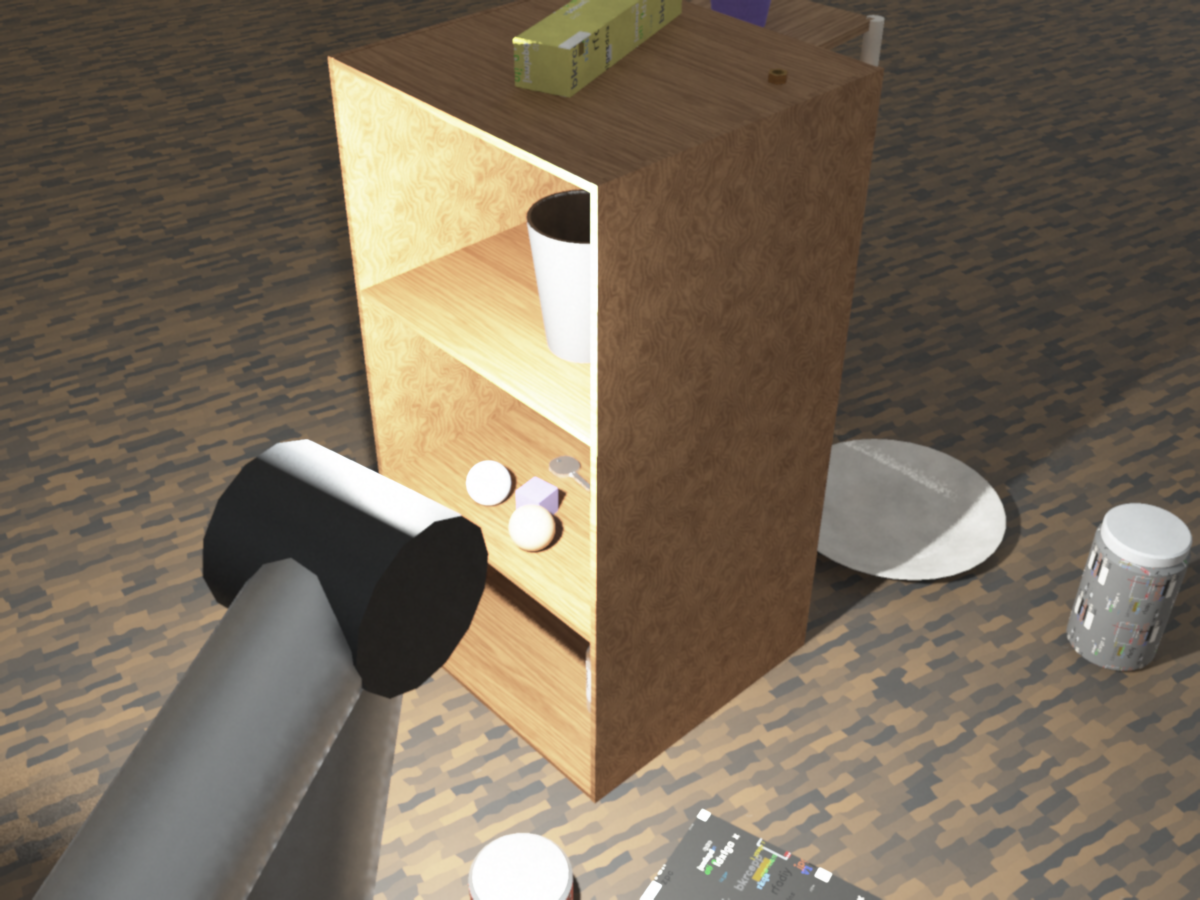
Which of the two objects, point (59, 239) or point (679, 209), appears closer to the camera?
point (679, 209)

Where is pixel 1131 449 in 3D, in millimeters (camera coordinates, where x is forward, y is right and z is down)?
(1589, 641, -1)

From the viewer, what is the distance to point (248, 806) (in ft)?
2.037

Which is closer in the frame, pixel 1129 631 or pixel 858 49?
pixel 1129 631

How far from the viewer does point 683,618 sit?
3.705 feet

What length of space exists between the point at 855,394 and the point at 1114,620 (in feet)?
1.665

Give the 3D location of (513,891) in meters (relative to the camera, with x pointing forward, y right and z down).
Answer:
(1.059, -0.069, 0.355)

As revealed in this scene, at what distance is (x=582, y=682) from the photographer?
4.191 feet

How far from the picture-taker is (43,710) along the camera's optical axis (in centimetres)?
125.4

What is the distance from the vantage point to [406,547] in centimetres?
68.8

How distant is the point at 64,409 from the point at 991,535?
1.124m

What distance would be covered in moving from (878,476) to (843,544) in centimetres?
13.4

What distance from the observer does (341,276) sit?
1.912 m

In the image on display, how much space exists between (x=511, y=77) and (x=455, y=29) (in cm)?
10.9

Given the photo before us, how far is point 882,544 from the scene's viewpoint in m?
1.443

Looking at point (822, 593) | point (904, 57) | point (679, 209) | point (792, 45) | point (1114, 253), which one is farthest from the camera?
point (904, 57)

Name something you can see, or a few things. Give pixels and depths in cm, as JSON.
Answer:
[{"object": "box", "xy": [585, 41], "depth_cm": 91.5}, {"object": "key", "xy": [568, 469], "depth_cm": 121.8}]

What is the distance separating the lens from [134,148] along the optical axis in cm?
225.6
